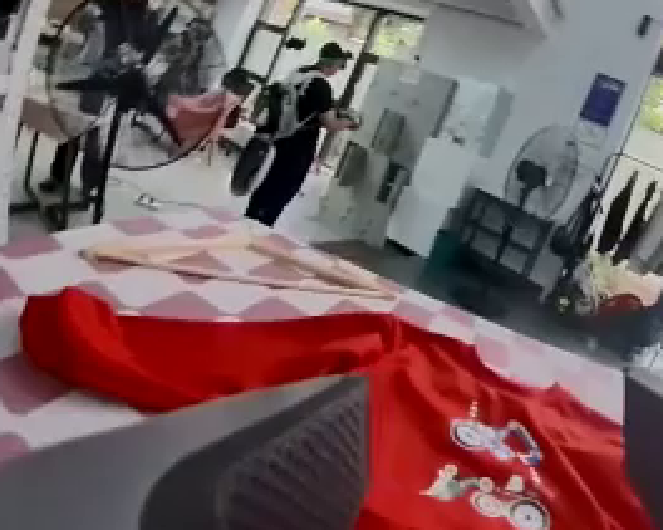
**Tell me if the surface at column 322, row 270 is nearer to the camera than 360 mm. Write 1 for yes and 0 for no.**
0

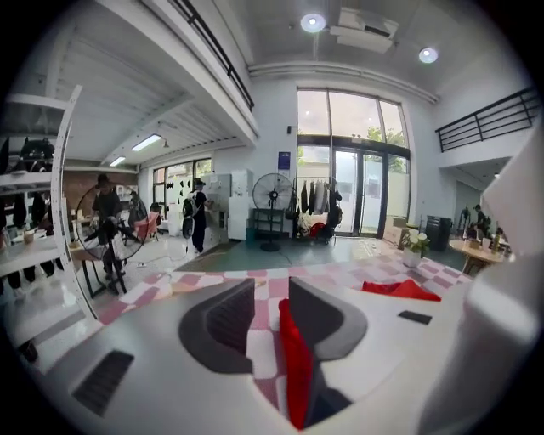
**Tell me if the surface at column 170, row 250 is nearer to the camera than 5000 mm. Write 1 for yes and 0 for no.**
1

